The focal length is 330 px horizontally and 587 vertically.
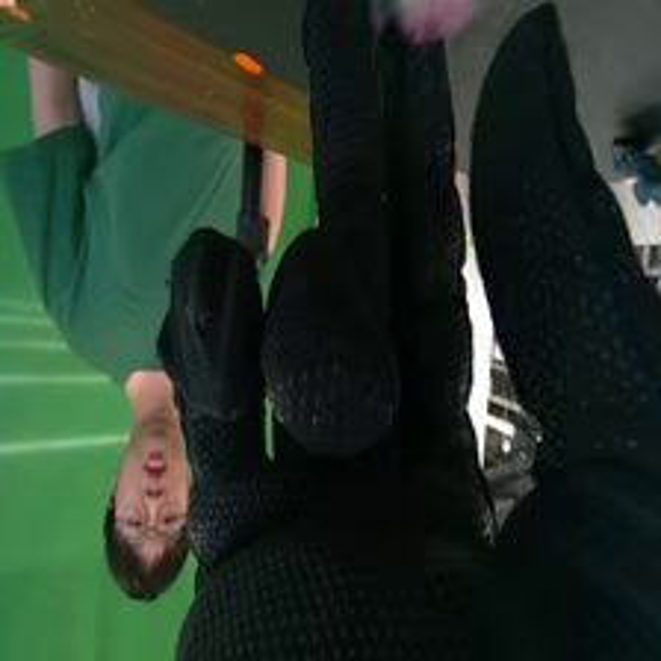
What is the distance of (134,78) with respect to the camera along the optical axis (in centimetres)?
21.3

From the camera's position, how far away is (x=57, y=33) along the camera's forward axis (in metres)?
0.180

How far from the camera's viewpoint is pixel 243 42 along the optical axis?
0.576ft

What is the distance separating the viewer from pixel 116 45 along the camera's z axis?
18.4 centimetres

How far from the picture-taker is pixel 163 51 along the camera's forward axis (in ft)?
0.605

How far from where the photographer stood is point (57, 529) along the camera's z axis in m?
0.794

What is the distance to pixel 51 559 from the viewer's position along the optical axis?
31.08 inches

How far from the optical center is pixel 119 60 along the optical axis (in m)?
0.196
